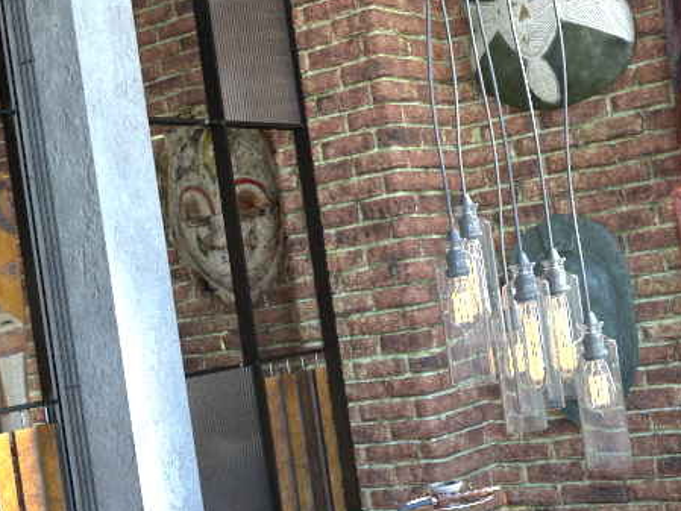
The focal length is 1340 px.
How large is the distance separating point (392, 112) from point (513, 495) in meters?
1.23

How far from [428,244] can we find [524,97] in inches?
20.0

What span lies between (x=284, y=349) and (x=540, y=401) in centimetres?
238

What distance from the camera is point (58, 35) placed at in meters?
2.96

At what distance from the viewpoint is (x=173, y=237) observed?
4.75 m

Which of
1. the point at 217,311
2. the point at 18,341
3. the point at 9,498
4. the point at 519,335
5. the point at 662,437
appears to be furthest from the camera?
the point at 18,341

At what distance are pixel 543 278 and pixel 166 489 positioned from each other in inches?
41.8

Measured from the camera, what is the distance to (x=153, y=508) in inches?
115

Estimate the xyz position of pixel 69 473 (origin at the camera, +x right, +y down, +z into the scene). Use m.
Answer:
(-0.62, 0.50, 3.02)

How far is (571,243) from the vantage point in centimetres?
384

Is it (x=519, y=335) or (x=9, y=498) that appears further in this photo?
(x=9, y=498)

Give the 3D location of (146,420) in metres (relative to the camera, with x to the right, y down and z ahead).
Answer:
(-0.43, 0.37, 2.94)

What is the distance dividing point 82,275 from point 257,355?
0.81 m

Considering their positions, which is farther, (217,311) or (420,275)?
(217,311)

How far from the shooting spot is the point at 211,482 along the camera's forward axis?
3453 mm

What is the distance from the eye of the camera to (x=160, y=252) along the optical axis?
120 inches

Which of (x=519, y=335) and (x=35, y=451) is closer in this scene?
(x=519, y=335)

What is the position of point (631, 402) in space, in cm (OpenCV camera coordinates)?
(84, 43, 386)

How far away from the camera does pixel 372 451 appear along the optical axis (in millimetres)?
3933

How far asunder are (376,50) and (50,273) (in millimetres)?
1301

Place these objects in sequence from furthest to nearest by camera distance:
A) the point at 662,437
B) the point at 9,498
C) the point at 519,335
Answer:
the point at 662,437 > the point at 9,498 > the point at 519,335

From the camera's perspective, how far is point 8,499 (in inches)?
114

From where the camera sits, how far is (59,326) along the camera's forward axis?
3006 millimetres
